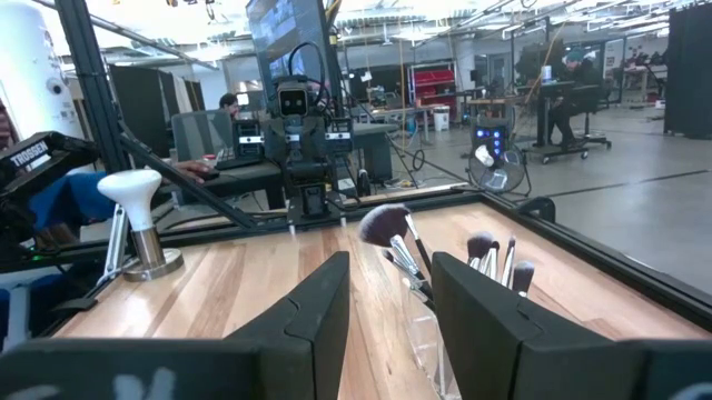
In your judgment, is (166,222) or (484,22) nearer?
(166,222)

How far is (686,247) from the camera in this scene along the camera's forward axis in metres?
2.201

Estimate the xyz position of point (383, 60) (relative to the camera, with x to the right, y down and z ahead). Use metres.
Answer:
(0.315, -1.674, 4.304)

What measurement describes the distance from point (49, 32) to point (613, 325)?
15.431ft

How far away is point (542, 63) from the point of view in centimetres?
429.8

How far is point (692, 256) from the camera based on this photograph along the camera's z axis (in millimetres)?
2101

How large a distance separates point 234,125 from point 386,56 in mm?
4108

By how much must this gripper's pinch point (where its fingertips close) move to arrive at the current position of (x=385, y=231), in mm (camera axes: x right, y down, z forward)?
(20, 13, 272)

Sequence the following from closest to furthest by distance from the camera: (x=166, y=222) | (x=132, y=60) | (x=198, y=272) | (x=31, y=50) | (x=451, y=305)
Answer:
(x=451, y=305), (x=198, y=272), (x=166, y=222), (x=31, y=50), (x=132, y=60)

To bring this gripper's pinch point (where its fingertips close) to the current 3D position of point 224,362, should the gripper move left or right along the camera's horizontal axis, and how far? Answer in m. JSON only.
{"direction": "left", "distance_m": 0.024}

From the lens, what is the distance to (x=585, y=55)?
4341 mm

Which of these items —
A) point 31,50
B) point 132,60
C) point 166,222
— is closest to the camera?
point 166,222

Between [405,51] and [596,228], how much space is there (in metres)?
2.868

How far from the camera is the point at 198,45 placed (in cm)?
413.7

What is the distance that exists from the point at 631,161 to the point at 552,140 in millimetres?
849

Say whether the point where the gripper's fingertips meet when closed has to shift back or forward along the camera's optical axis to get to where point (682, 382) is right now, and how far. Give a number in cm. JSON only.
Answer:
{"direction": "back", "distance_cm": 7.2}

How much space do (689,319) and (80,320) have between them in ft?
2.376

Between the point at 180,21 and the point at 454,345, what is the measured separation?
4.873 metres

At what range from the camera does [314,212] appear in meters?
0.761

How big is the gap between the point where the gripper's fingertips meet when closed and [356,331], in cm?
32.2

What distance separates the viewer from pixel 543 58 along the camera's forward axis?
4299 millimetres

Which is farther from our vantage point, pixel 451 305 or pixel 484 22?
pixel 484 22

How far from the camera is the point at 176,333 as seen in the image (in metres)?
0.438

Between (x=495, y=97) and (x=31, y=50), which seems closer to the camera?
(x=31, y=50)

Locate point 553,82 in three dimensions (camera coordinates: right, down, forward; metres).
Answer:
(2.327, -1.403, 4.261)

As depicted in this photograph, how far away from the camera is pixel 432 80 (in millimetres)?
4428

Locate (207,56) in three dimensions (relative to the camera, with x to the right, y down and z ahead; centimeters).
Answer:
(-172.4, -167.9, 416.8)
